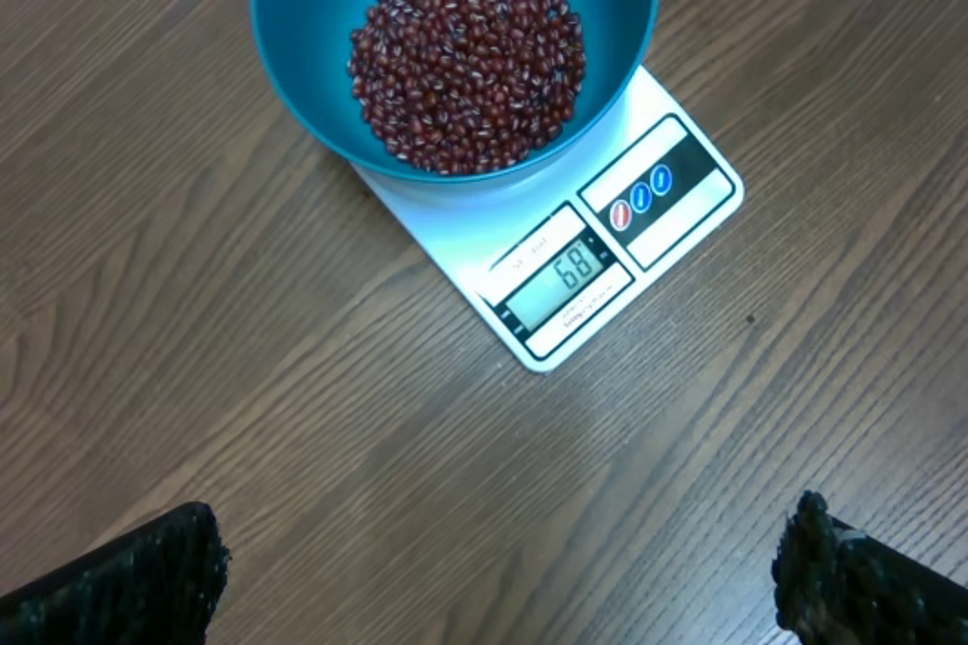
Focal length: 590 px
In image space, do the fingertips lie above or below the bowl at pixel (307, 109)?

Below

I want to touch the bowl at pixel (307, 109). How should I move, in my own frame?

Left 8.7 cm, up 4.5 cm, forward 19.7 cm

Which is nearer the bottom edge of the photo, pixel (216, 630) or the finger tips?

Pixel (216, 630)

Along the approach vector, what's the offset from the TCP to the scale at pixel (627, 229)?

About 23.4 cm

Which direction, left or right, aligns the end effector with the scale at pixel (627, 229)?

Right

